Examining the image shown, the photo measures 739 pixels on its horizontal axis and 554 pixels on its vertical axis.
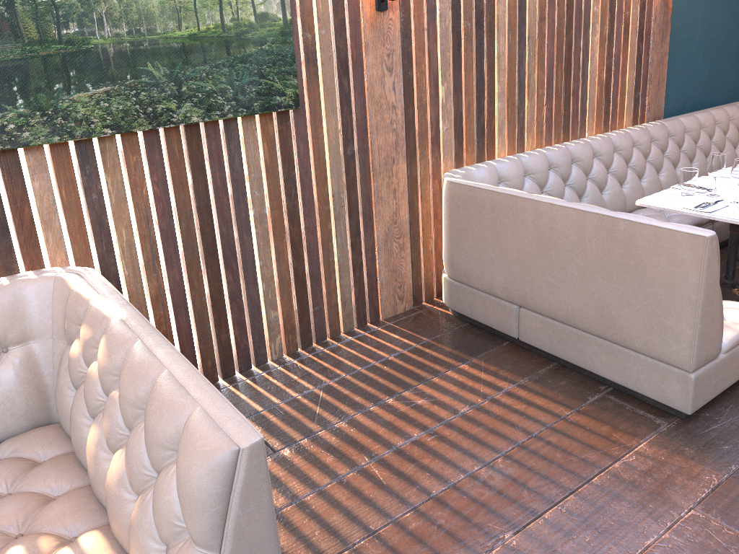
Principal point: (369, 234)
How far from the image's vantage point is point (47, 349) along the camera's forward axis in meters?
2.53

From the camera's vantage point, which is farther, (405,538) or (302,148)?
(302,148)

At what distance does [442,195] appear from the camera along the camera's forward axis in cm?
401

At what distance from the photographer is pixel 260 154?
325 cm

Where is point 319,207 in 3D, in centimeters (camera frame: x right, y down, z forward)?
(-27, -14, 348)

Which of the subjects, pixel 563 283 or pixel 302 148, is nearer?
pixel 563 283

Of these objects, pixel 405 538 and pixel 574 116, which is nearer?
pixel 405 538

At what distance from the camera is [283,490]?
2.52m

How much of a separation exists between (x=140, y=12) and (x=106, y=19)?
0.47 feet

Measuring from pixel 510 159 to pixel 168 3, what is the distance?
2.27 meters

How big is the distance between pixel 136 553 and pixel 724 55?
6114mm

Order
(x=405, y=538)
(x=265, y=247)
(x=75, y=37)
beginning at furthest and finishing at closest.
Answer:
(x=265, y=247) → (x=75, y=37) → (x=405, y=538)

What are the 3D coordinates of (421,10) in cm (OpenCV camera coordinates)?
(30, -126, 360)

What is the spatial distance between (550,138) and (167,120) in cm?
275

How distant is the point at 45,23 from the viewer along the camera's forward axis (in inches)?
97.2

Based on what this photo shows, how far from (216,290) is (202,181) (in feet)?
1.84

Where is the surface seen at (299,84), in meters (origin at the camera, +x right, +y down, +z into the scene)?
(-0.36, -0.76, 3.25)

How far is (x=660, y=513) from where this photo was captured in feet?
7.47

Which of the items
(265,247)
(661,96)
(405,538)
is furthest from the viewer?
(661,96)

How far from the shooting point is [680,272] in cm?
261

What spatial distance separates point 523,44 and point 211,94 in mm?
2195

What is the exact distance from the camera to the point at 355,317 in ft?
12.5

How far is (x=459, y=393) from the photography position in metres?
3.09
